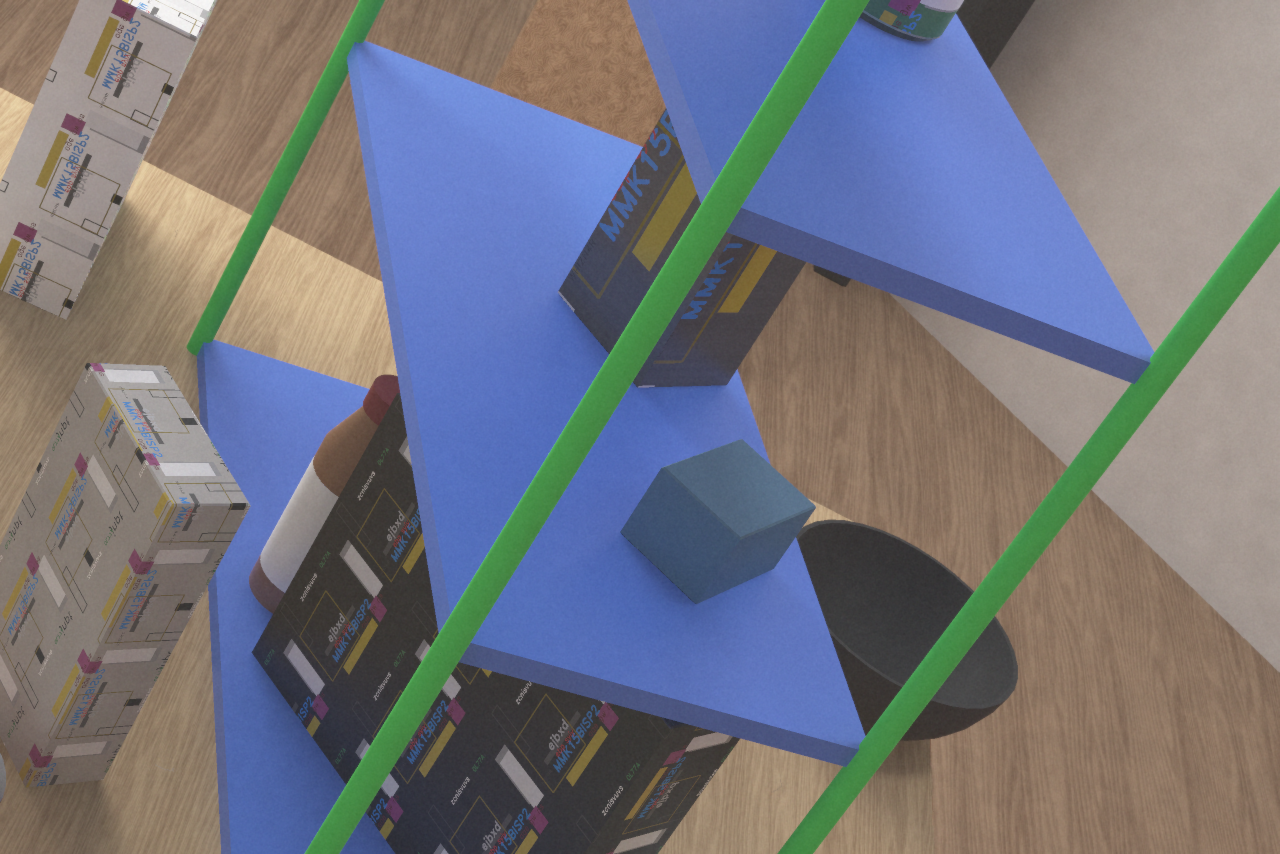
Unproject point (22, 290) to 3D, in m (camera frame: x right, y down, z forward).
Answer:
(-0.344, -0.076, 1.332)

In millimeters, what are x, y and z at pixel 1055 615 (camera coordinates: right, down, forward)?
(626, 284, 3606)

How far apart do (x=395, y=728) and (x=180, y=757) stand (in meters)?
0.228

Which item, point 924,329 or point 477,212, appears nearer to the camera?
point 477,212

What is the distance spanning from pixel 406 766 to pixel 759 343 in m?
2.755

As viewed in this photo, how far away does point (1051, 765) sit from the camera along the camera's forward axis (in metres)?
3.263

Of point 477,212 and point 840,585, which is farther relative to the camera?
point 840,585

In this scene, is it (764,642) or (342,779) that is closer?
(764,642)

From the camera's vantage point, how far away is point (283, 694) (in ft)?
3.821

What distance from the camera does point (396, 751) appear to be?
930 millimetres

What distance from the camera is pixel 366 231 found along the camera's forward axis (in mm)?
3485

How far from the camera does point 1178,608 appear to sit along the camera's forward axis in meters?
3.830

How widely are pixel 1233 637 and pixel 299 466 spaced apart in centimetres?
278.6

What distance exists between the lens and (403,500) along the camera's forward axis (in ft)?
3.608

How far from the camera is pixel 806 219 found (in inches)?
32.68

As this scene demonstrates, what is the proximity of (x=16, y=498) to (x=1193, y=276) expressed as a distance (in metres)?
2.938

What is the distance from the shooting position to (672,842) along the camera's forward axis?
1.245 m
